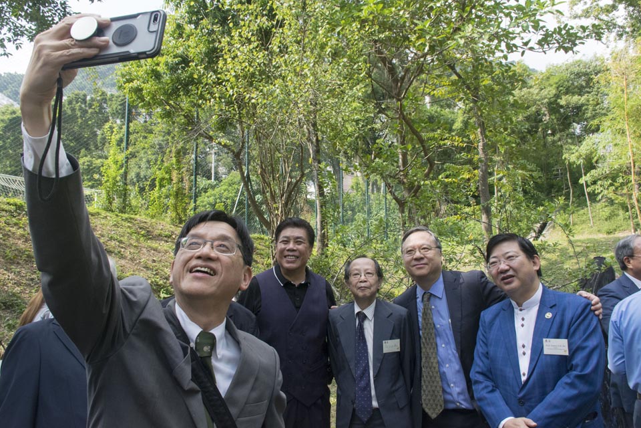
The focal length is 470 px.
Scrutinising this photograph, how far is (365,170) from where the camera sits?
6.12 meters

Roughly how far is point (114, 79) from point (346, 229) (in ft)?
21.1

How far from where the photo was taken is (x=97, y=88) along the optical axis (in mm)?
9032

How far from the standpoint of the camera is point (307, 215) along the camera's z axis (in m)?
14.0

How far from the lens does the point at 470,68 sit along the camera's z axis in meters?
5.98

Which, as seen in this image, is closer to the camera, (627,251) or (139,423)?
(139,423)

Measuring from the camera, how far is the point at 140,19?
44.4 inches

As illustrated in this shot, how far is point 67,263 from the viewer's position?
1.04 meters

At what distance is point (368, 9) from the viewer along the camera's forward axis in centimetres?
495

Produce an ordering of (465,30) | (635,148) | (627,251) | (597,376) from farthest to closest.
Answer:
(635,148) → (465,30) → (627,251) → (597,376)

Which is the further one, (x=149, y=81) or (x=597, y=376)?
(x=149, y=81)

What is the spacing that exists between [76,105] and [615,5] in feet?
75.4

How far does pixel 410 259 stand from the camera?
10.3ft

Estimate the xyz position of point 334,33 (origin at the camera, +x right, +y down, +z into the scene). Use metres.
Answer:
(0.19, -2.33, 6.05)

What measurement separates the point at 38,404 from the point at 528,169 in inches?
250

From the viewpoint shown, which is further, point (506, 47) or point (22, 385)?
point (506, 47)

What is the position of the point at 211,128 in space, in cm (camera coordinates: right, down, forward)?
(-207, -163, 887)

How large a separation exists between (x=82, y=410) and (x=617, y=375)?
338 centimetres

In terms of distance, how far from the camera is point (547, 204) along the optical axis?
4.74 metres

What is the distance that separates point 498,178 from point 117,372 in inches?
213

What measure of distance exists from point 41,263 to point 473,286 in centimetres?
269

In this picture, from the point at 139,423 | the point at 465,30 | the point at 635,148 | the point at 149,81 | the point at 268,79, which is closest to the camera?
the point at 139,423

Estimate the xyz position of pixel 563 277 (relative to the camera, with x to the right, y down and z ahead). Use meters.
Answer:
(2.74, 0.71, 5.24)
